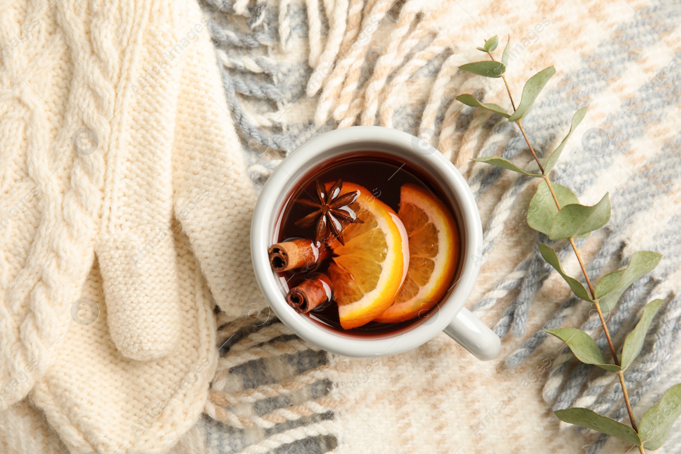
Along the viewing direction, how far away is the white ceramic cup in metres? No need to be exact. 0.24 meters
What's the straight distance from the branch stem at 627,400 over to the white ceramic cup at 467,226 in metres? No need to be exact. 0.11 meters
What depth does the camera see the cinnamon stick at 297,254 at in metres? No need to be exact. 0.25 meters
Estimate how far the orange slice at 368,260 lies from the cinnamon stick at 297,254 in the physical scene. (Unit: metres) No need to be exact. 0.03 meters
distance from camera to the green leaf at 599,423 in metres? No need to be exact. 0.27 meters
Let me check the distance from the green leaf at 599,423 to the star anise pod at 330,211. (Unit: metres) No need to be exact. 0.14 meters
